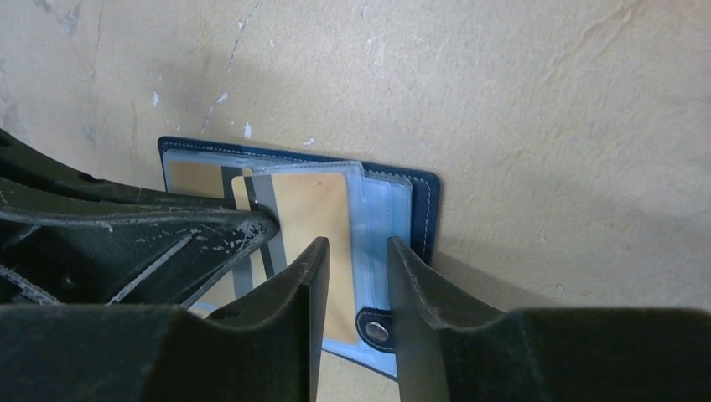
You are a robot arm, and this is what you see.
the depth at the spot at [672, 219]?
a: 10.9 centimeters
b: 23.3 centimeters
a

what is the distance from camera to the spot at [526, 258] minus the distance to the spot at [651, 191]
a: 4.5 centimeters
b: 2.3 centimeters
b

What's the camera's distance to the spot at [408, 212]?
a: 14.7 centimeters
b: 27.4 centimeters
a

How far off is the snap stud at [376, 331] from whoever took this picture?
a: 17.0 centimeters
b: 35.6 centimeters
a

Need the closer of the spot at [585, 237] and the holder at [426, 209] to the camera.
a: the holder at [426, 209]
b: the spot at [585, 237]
b

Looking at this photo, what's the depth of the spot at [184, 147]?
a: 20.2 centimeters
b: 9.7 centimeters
a

